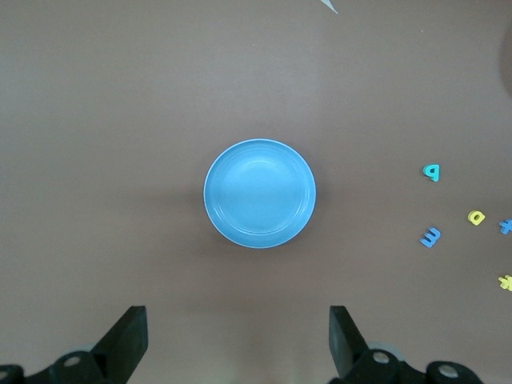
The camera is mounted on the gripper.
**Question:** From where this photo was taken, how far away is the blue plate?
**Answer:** ~0.564m

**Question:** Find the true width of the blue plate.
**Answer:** ~0.196m

